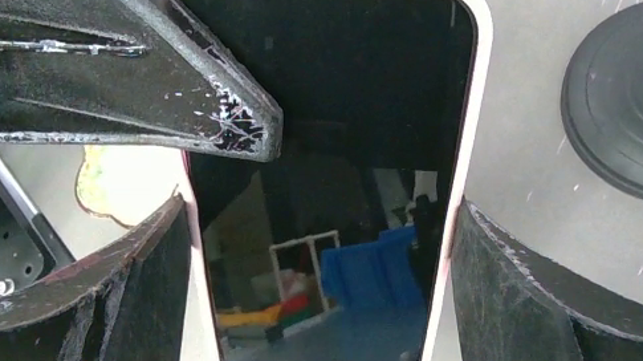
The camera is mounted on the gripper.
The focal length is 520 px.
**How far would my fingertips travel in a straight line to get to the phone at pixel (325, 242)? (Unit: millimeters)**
10 mm.

